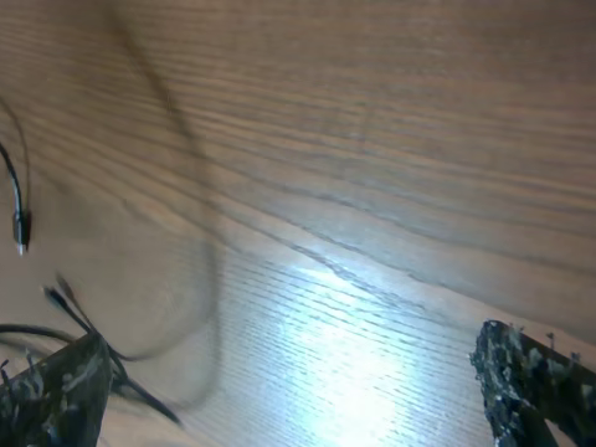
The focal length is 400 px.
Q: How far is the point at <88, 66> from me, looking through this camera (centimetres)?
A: Around 29.9 centimetres.
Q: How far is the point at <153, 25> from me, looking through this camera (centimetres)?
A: Around 26.8 centimetres.
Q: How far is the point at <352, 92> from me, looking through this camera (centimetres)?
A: Around 22.5 centimetres.
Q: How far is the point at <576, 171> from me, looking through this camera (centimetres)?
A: Around 19.1 centimetres.
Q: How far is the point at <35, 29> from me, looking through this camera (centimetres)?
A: Around 31.5 centimetres.
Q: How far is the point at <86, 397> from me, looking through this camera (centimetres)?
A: Around 8.2 centimetres.
